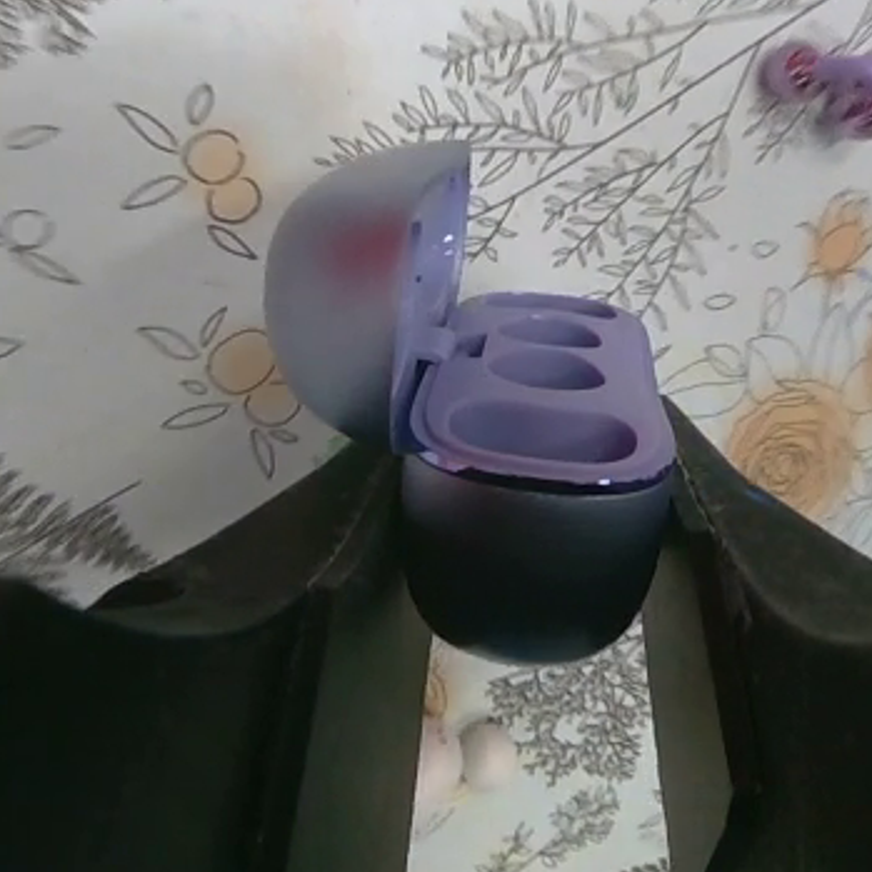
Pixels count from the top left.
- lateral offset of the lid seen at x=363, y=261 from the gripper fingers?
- Roughly 1.5 centimeters to the left.
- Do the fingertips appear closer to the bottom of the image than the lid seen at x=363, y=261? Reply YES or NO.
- YES.
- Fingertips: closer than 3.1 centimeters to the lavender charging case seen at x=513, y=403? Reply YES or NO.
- NO
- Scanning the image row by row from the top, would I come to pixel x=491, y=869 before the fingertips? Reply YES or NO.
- NO.
